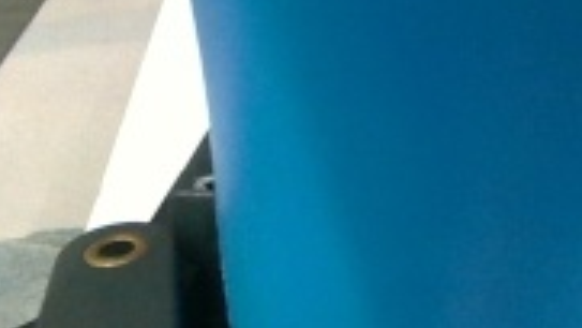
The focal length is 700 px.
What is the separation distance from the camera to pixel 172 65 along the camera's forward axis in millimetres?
317

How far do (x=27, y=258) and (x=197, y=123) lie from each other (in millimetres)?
129

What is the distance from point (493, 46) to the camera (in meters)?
0.042

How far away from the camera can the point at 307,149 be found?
5.3 centimetres

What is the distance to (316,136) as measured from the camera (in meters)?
0.051

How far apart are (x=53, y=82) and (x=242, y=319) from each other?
142.5 cm

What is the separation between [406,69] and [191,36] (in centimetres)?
29.5

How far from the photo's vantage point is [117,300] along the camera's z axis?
2.96 inches

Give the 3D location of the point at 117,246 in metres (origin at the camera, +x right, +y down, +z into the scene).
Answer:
(-0.020, 0.009, 0.087)

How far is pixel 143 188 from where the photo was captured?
10.48 inches

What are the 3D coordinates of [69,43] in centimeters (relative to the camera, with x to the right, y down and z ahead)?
(-45.2, -25.3, 150.4)

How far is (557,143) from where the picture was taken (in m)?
0.045

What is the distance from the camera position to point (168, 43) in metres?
0.329

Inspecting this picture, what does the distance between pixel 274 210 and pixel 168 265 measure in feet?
0.082

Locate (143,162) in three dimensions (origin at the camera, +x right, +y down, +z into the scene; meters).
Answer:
(-0.054, -0.001, 0.275)

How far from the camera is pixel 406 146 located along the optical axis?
48mm
